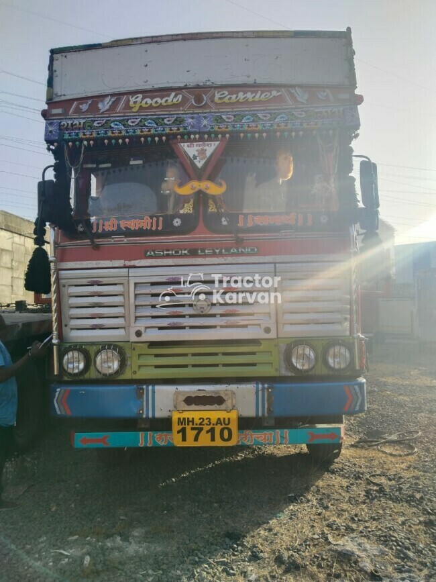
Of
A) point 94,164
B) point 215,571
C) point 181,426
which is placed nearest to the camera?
point 215,571

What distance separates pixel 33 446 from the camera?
5043mm

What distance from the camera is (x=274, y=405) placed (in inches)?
142

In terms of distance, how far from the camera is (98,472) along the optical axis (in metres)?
4.46

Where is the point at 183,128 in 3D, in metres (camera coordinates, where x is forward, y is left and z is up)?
(3.96, 0.30, 1.39)

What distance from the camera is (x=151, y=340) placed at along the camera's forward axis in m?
3.70

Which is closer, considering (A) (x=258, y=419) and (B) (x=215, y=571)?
(B) (x=215, y=571)

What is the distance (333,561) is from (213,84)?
376 cm

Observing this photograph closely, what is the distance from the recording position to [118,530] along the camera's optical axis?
3.36 meters

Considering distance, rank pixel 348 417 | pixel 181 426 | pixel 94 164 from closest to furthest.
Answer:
1. pixel 181 426
2. pixel 94 164
3. pixel 348 417

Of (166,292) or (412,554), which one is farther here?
(166,292)

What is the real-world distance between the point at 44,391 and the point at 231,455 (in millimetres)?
2242

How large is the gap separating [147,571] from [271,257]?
2373 mm

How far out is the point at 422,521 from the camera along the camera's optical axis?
3.41 metres

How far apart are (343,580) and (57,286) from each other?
115 inches

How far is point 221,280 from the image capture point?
3.71 m

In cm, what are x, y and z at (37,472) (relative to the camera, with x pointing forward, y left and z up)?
(448, 175, -176)

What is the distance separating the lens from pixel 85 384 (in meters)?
3.75

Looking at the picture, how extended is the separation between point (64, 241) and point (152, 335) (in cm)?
110

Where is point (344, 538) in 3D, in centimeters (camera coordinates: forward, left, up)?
(320, -88, -171)

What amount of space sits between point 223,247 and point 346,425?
3.61 m

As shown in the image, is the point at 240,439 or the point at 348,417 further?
the point at 348,417

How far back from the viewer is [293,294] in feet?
12.2
